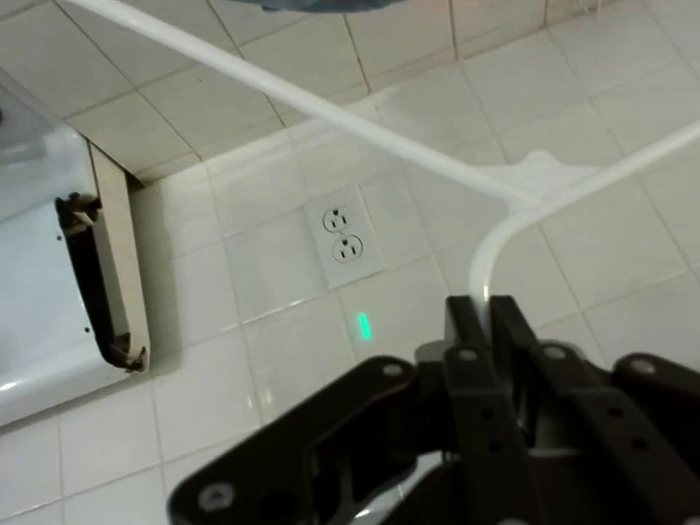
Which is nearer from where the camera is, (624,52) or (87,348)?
(87,348)

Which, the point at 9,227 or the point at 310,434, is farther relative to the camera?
the point at 9,227

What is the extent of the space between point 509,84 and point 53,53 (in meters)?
0.489

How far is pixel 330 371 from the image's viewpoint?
0.580 m

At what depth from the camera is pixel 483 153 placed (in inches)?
24.55

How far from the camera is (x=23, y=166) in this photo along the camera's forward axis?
622 mm

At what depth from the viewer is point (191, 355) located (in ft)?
2.060

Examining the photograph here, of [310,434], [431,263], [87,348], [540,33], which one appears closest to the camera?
[310,434]

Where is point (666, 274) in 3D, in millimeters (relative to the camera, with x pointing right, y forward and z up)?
(321, 523, -12)

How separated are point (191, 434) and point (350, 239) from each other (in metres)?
0.277

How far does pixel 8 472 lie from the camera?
24.67 inches

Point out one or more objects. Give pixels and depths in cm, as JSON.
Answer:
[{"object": "wall outlet", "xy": [343, 233], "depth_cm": 63.5}]

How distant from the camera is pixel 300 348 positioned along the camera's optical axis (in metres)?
0.598

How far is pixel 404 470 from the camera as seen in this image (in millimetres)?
124

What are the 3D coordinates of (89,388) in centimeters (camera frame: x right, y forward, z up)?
(-27.5, 58.7, -13.3)

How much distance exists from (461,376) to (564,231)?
49.8 cm

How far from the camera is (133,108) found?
0.601 meters

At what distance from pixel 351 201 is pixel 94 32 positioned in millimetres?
305
